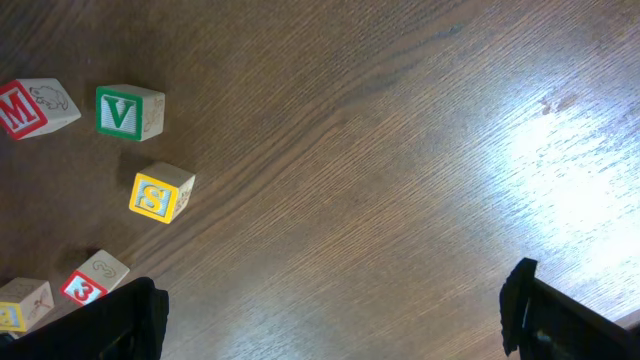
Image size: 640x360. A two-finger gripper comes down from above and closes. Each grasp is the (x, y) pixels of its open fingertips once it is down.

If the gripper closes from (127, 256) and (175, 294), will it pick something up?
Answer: No

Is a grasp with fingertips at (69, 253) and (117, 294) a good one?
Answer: Yes

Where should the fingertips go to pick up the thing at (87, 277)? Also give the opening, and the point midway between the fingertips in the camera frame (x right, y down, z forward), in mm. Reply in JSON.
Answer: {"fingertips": [[77, 253], [126, 292]], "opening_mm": 52, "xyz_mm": [-185, 81, 276]}

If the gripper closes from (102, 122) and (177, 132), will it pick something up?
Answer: Yes

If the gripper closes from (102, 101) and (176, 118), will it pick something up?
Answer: Yes

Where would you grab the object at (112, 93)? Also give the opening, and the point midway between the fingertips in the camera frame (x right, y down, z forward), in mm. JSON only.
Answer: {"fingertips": [[104, 141], [179, 78]], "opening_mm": 76, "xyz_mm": [-125, -48, 228]}

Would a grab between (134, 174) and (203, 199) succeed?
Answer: Yes

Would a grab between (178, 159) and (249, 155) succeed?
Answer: No

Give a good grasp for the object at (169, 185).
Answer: [[152, 145], [178, 224]]

